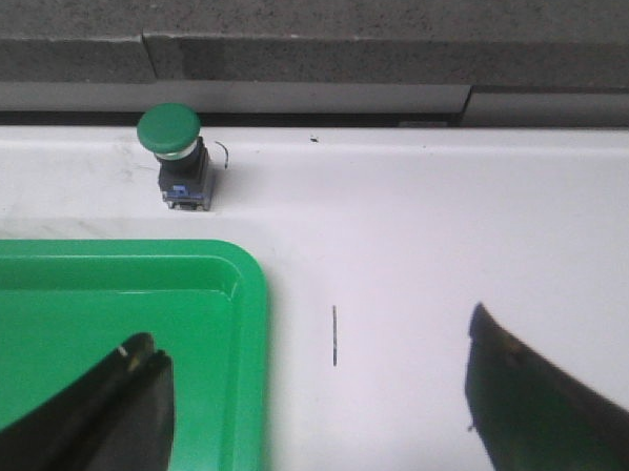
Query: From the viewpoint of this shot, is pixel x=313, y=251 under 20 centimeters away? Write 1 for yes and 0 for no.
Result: 0
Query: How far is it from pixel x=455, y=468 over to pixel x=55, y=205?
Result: Straight line: 31.4 centimeters.
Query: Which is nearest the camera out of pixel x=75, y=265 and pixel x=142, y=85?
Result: Looks like pixel x=75, y=265.
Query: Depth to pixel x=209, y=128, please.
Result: 41.0 centimeters or so.
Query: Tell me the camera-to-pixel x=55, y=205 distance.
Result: It's about 37.0 centimeters away.
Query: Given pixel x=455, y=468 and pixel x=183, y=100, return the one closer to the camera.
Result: I'd say pixel x=455, y=468.
